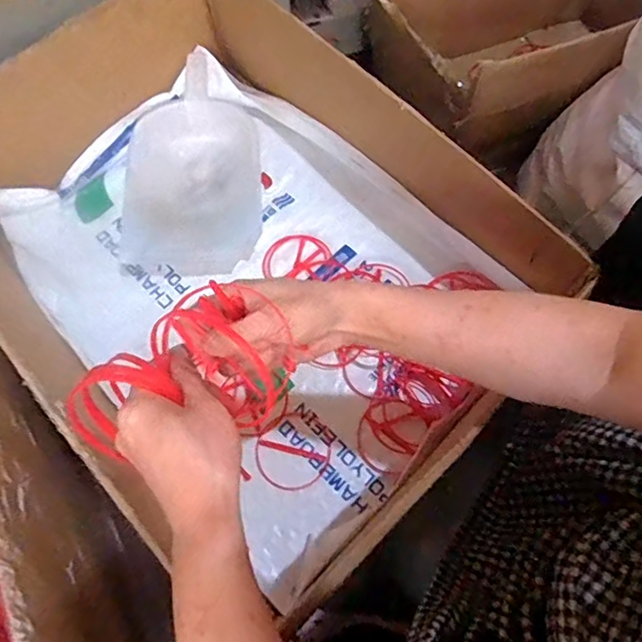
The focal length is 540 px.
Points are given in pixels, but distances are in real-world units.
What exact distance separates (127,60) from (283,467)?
21.76 inches

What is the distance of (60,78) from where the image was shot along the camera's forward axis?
0.68 metres

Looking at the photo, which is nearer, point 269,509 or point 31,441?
point 31,441

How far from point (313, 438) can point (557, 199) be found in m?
0.45

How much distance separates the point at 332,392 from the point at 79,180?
422 mm

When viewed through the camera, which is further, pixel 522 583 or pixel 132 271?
pixel 132 271

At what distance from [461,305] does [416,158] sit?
0.945 ft

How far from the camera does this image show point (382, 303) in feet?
1.25

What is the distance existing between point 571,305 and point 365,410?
312mm

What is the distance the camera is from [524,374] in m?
0.37

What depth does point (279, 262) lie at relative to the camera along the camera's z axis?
27.61 inches

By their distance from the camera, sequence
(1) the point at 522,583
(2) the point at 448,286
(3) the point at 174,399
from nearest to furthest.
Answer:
(3) the point at 174,399, (1) the point at 522,583, (2) the point at 448,286

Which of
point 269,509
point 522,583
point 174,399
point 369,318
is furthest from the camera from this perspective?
point 269,509

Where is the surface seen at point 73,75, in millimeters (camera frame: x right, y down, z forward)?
(-307, -307, 686)

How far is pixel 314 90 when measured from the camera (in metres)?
0.67

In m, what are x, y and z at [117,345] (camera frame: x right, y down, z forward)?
(-0.235, 0.028, 0.649)

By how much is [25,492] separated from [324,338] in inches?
10.97

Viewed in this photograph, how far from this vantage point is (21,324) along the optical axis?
56.0 centimetres

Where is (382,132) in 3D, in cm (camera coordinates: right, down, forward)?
(7.4, -22.3, 62.5)

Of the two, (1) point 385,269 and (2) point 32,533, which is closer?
(2) point 32,533

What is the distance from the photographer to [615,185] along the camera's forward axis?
578 mm

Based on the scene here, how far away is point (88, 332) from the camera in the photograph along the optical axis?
651 millimetres

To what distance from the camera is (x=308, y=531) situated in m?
0.59
